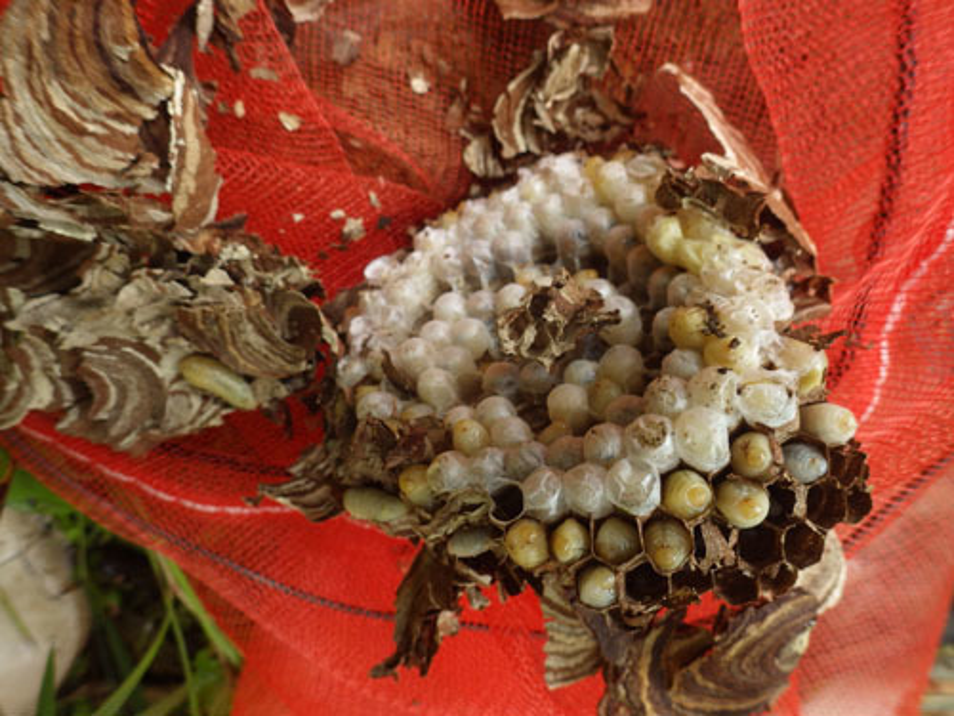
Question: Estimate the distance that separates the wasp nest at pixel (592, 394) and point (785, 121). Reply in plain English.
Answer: Point (785, 121) lies at a distance from the wasp nest at pixel (592, 394) of about 2.4 in.

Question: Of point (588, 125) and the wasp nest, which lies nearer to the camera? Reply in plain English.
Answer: The nearer to the camera, of point (588, 125) and the wasp nest, is the wasp nest.

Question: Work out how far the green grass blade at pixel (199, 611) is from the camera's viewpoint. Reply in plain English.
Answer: Looking through the camera, the green grass blade at pixel (199, 611) is about 9.9 in away.

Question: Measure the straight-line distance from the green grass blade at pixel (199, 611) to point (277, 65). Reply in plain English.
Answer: The direct distance between the green grass blade at pixel (199, 611) and point (277, 65) works out to 4.4 in.

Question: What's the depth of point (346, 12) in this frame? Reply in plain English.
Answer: In this image, the depth of point (346, 12) is roughly 8.6 in.

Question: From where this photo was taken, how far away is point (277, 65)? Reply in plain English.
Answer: The camera is separated from point (277, 65) by 8.2 in.

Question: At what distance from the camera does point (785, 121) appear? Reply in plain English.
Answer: The range from the camera to point (785, 121) is 8.0 in.

